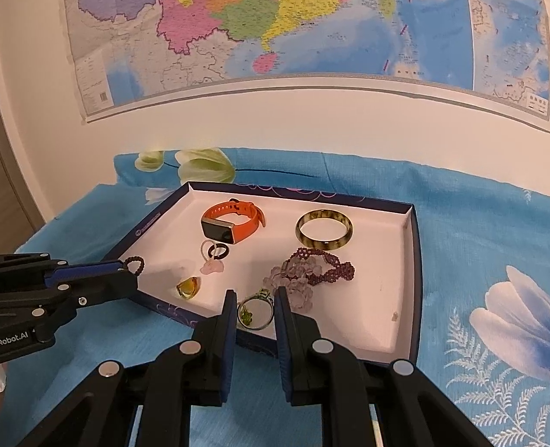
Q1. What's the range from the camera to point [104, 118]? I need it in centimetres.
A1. around 48.2 cm

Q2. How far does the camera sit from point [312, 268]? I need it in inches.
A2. around 9.4 in

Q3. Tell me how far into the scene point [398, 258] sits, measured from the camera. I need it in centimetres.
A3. around 24.2 cm

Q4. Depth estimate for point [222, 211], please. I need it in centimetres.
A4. around 32.7 cm

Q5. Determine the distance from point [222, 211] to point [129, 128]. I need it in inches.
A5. around 13.2 in

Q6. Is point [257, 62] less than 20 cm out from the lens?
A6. nope

